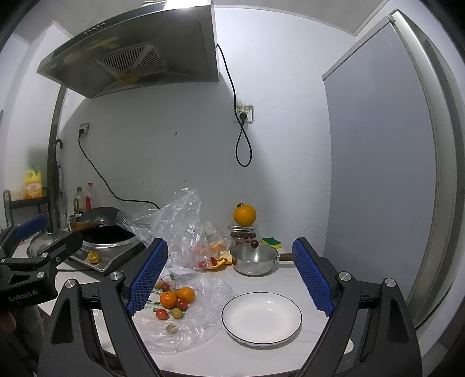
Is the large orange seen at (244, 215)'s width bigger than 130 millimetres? nope
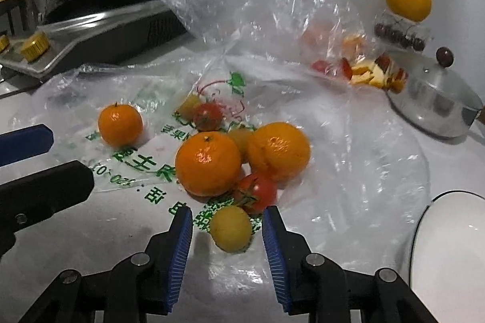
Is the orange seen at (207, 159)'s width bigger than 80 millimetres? nope
